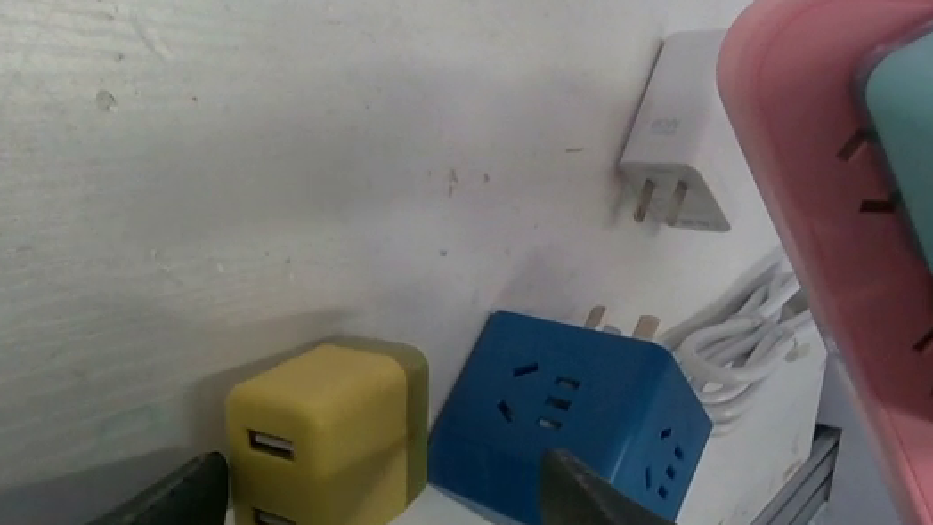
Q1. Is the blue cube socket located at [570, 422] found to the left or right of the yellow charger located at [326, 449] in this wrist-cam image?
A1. right

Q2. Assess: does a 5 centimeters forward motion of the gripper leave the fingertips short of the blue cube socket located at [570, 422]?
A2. no

